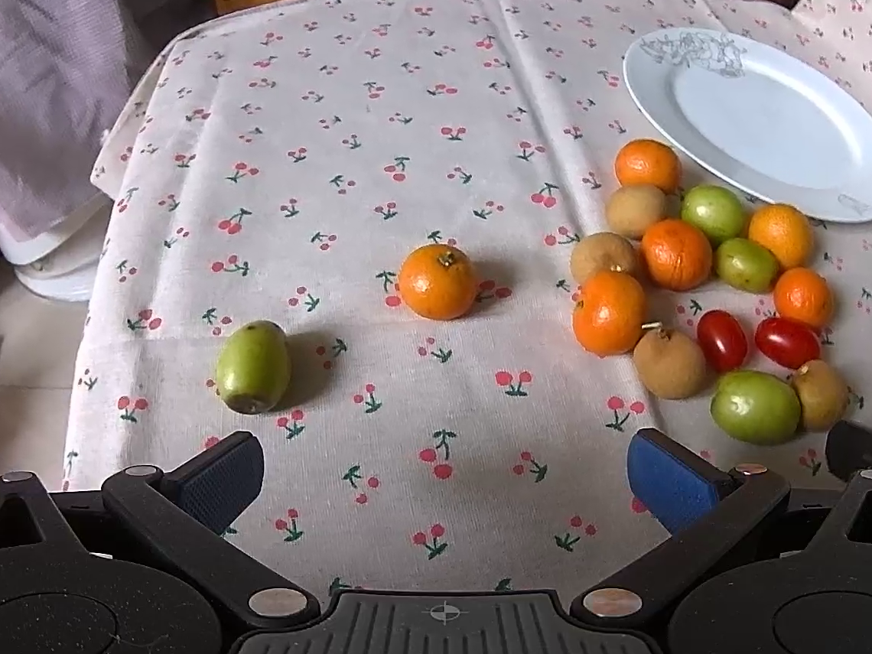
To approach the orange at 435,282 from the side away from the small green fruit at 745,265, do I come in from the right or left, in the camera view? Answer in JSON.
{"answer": "left"}

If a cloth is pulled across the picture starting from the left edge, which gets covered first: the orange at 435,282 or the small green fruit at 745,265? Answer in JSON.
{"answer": "the orange"}

